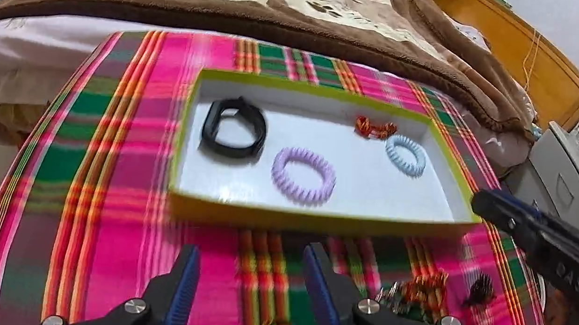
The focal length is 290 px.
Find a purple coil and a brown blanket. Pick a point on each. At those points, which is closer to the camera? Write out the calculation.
Purple coil: pixel (297, 194), depth ≈ 22.0 cm
Brown blanket: pixel (380, 21), depth ≈ 93.3 cm
Comparison: 22.0 < 93.3
Answer: purple coil
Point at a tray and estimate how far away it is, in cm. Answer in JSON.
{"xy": [375, 200], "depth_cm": 24.0}
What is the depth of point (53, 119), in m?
0.221
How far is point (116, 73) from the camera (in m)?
0.283
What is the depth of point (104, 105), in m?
0.249
